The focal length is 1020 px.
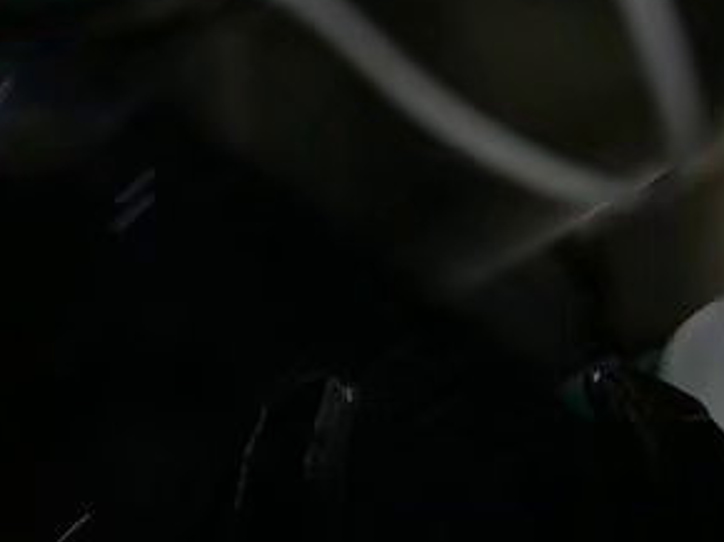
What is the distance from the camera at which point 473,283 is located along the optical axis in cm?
52.7

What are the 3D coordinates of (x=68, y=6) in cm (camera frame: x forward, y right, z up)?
(36.0, -10.4, 9.4)

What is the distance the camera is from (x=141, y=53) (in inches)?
14.69

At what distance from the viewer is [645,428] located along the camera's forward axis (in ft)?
0.295

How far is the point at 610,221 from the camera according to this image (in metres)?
0.576

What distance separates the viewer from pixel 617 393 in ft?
0.328

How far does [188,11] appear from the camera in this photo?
0.380 m

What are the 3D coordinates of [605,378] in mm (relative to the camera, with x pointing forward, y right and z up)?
(107, 26, -11)

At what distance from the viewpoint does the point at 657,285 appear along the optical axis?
579 millimetres

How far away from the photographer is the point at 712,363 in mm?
484

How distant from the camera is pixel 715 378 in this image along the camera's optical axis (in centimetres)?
47.5
